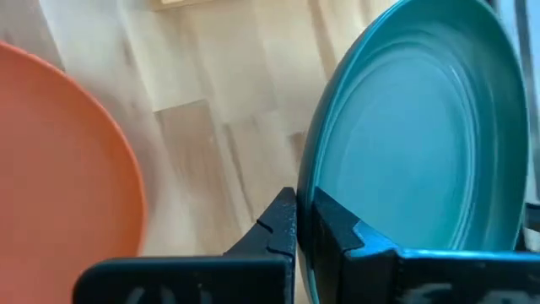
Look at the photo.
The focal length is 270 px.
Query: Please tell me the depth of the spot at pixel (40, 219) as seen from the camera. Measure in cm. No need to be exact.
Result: 18 cm.
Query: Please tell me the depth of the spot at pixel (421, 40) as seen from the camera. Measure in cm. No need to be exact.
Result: 14 cm.
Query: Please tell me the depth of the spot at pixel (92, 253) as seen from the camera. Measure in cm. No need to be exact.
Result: 18 cm.
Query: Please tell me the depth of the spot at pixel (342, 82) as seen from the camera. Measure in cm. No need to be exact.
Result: 10 cm.
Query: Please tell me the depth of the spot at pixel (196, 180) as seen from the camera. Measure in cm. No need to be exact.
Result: 21 cm.
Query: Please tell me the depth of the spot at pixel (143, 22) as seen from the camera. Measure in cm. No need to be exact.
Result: 19 cm.
